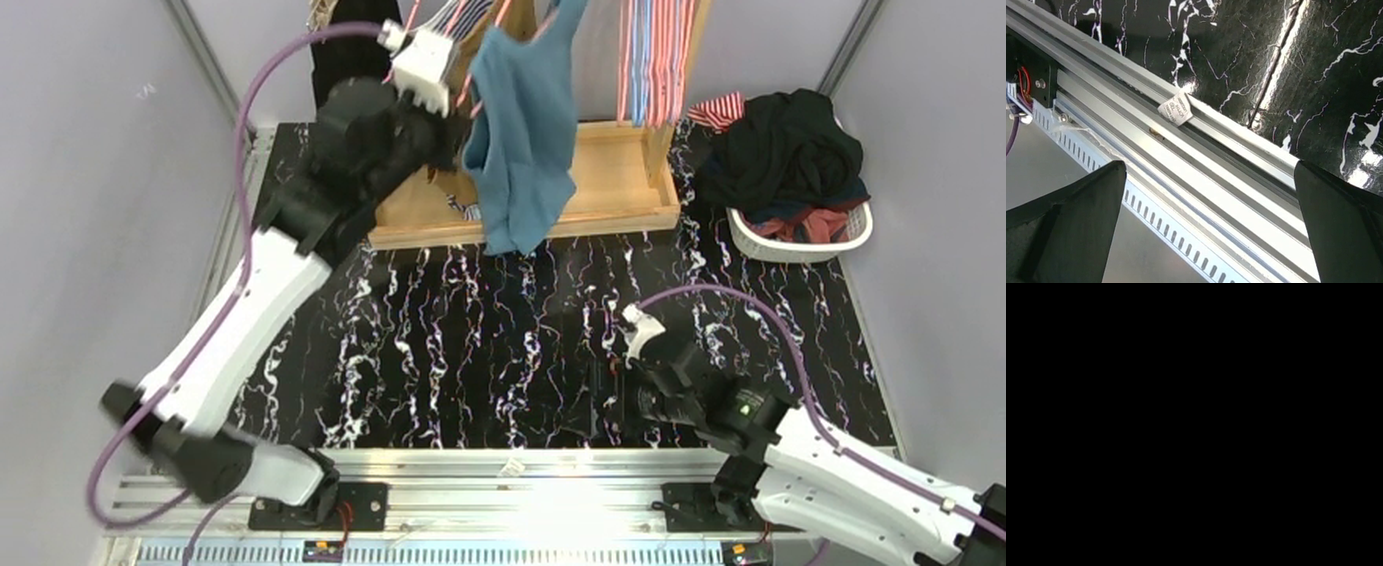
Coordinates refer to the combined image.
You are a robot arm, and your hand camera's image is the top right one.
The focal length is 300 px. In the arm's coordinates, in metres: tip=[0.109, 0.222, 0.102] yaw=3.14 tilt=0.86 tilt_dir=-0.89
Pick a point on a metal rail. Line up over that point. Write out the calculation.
Metal rail: pixel (1217, 164)
Where the gripper would land: (1283, 131)
Gap right in the image ≈ -0.060 m
Gap up in the image ≈ -0.038 m
Image right, in the arm's axes = (cos(yaw), sin(yaw)) = (cos(3.14), sin(3.14)) = (-1.000, 0.002)
Image up, in the arm's axes = (-sin(yaw), cos(yaw)) = (-0.002, -1.000)
Move = gap right × image right + gap up × image up = -0.060 × (-1.000, 0.002) + (-0.038) × (-0.002, -1.000) = (0.060, 0.038) m
New position = tip + move = (0.109, 0.222) + (0.060, 0.038) = (0.169, 0.260) m
Length of the move = √(0.060² + 0.038²) = 0.071 m
Lined up before the move (within 0.02 m)? 0.071 ≥ 0.02, so no
